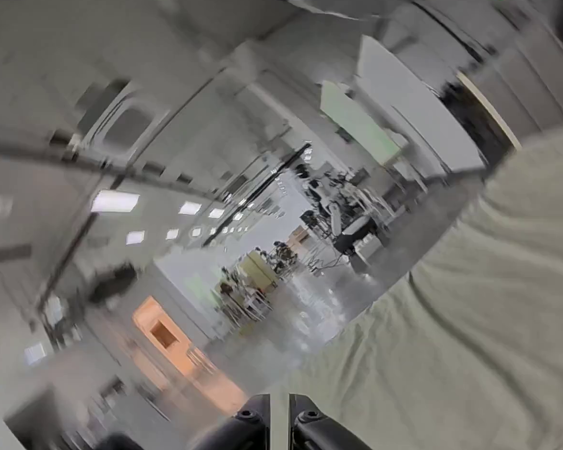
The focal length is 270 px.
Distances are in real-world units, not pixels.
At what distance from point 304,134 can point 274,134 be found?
147.2 cm

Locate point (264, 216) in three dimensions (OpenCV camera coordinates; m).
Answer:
(-0.457, -0.230, 7.277)

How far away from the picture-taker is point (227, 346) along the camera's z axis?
5481mm

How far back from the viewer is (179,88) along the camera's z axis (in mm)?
5338

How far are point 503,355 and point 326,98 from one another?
174.84 inches

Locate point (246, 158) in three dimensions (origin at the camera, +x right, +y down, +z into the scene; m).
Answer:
(-0.973, -1.940, 7.723)

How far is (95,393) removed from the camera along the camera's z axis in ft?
15.931

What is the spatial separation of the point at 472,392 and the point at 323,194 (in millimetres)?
3746

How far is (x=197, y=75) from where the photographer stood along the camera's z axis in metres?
5.433

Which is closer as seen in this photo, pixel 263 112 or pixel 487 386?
pixel 487 386

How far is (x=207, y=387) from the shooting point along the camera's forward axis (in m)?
3.846

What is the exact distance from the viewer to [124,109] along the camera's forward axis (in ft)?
9.008

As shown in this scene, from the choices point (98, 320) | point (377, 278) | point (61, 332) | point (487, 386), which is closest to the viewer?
point (487, 386)

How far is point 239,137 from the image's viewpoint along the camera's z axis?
7867 millimetres

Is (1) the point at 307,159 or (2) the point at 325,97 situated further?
(1) the point at 307,159

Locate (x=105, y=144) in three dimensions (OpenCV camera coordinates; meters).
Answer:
(-2.145, -1.094, 2.890)

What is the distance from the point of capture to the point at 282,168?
24.696ft

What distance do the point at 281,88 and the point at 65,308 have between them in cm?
775.8

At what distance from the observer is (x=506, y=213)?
2.171 feet

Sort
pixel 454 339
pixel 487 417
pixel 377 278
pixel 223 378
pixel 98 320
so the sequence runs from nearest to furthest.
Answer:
pixel 487 417 < pixel 454 339 < pixel 377 278 < pixel 223 378 < pixel 98 320

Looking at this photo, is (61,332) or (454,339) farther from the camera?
(61,332)

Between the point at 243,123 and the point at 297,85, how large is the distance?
221.0 centimetres

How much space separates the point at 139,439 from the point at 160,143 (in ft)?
20.651
